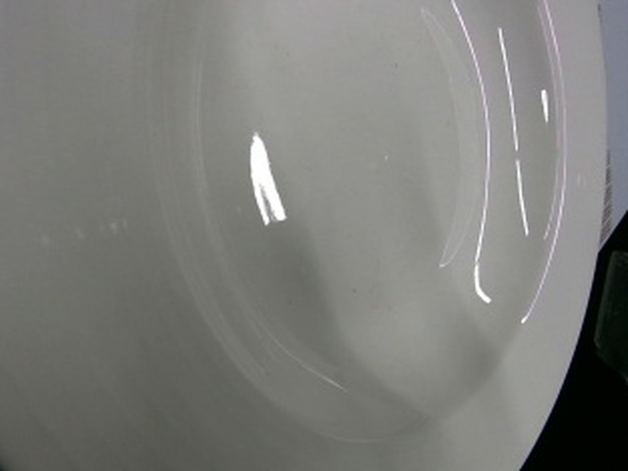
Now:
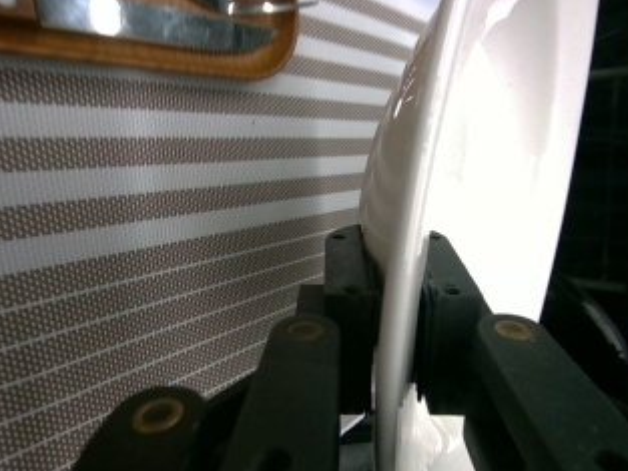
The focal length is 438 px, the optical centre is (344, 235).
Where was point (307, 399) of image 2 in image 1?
on the gripper
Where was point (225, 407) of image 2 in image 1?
on the gripper
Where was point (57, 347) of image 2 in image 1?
out of view
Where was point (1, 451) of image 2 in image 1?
out of view
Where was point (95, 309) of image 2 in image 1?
out of view
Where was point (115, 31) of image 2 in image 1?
out of view
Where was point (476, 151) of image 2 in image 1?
out of view
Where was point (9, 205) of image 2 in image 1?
out of view
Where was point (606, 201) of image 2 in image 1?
out of view
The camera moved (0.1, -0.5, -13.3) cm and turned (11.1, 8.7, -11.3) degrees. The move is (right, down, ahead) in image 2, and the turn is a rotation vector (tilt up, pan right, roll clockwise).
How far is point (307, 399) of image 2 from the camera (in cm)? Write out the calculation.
Same point in image 1: it moves with the camera, so can't triangulate
Estimated depth ≈ 5.6 cm
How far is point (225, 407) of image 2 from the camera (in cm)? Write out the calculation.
Same point in image 1: it moves with the camera, so can't triangulate
Estimated depth ≈ 6.1 cm
